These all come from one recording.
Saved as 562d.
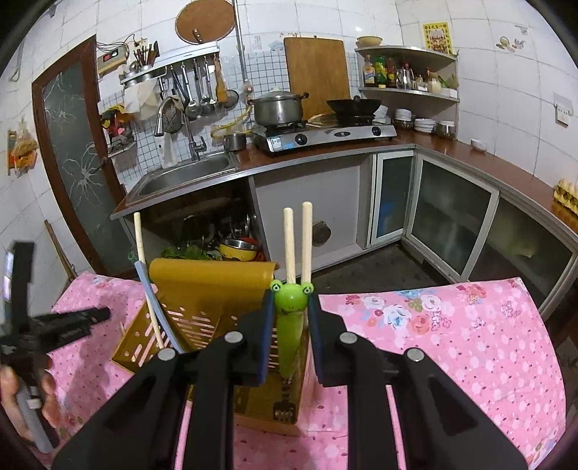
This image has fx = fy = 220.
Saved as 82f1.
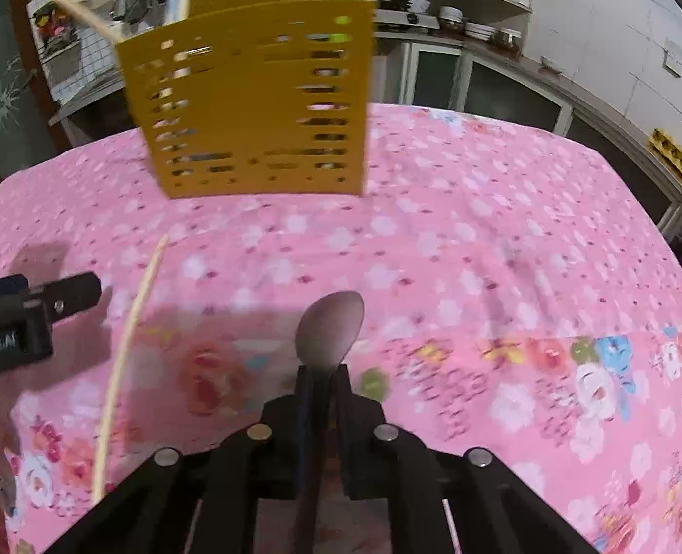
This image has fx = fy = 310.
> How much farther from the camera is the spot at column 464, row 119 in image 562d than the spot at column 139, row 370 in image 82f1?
88.8 centimetres.
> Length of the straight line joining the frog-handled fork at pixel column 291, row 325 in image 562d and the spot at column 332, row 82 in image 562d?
155.0 centimetres.
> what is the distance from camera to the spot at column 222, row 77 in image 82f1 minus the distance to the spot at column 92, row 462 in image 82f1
4.7 centimetres.
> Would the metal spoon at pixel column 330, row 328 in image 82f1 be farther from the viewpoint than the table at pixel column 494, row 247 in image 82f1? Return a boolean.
False
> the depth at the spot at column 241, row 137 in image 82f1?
16.8 centimetres.
